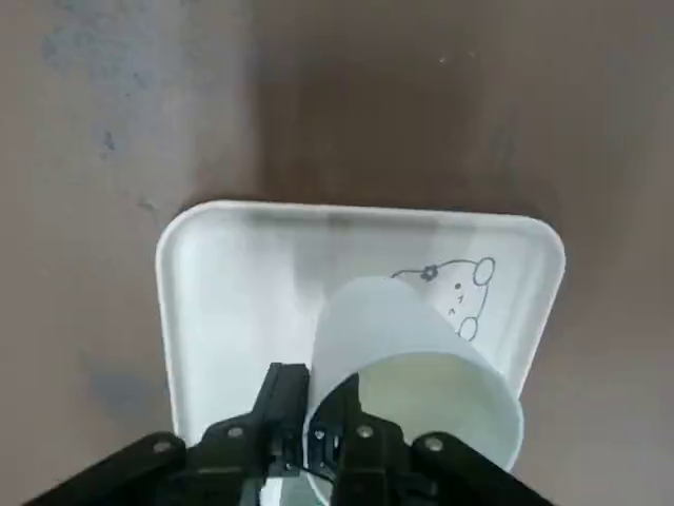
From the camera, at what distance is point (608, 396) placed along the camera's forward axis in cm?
29.9

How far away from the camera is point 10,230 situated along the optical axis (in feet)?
0.64

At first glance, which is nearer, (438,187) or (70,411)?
(438,187)

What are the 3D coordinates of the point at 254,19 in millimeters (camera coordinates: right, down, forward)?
(-36, -100, 170)

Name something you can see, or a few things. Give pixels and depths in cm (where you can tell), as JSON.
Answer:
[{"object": "white cup", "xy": [422, 364]}, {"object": "tray", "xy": [236, 294], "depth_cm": 22.3}]

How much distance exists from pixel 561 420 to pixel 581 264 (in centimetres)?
13.4

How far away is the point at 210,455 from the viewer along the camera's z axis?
9.3 centimetres

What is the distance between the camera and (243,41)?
0.567 ft

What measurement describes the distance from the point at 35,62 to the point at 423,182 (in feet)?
0.59

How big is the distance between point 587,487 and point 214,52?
42.4cm

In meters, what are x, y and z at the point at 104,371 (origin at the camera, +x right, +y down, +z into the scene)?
(-0.138, 0.067, 0.237)

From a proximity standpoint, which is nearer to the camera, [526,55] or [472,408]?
[472,408]

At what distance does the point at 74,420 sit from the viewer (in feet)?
0.82

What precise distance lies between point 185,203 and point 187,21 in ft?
0.26

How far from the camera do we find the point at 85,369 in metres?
0.23

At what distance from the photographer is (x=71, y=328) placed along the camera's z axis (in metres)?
0.22

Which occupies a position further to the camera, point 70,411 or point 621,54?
point 70,411

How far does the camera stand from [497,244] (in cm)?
22.9
